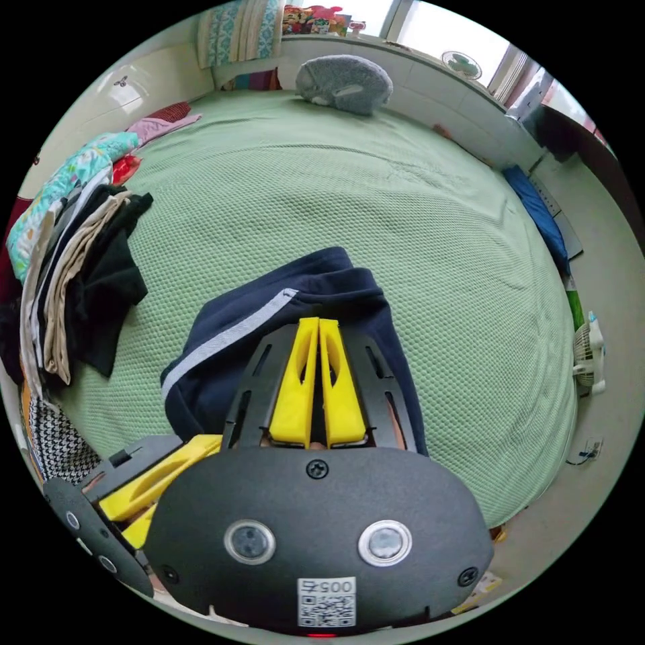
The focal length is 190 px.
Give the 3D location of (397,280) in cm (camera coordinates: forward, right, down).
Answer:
(25.6, 10.6, -6.6)

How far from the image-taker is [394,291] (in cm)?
24.9

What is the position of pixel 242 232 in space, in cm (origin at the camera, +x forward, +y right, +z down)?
(24.7, -12.6, -14.1)

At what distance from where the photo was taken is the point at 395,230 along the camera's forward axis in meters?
0.281

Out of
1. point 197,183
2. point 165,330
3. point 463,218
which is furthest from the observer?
point 463,218

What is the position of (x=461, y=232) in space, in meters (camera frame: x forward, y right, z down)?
(0.306, 0.290, -0.198)

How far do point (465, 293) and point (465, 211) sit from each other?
0.274m

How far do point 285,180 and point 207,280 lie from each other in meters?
0.228

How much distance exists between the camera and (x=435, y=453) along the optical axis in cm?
19.3

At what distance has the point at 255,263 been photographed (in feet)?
0.771

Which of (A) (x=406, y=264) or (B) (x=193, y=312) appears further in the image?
(A) (x=406, y=264)

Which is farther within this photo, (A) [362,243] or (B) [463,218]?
(B) [463,218]

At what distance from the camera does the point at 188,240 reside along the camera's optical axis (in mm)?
229

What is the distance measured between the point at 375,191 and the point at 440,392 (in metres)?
0.357

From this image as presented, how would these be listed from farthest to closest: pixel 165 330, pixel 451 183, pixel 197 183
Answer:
1. pixel 451 183
2. pixel 197 183
3. pixel 165 330

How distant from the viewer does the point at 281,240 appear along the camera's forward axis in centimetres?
25.0

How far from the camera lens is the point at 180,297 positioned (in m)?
0.209

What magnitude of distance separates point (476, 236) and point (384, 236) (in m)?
0.258

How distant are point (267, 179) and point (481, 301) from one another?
0.445m

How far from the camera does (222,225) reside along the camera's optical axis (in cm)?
24.4

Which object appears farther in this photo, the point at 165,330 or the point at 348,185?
the point at 348,185

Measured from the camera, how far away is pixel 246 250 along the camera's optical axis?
240 mm

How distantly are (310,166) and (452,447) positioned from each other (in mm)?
549
